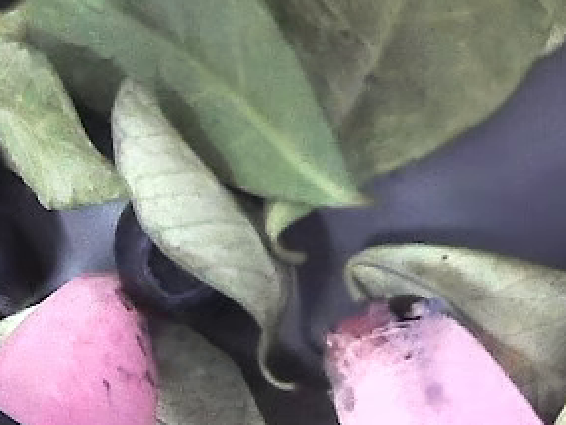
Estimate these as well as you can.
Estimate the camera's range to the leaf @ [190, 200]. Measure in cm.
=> Roughly 9.9 cm.
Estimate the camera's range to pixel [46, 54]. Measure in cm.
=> Roughly 10.2 cm.
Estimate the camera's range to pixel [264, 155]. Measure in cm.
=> Roughly 10.0 cm.
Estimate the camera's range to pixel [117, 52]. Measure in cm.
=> Roughly 10.0 cm.
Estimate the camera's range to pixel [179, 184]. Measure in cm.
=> Roughly 9.8 cm.
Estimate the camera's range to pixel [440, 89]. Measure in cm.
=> Roughly 10.6 cm.
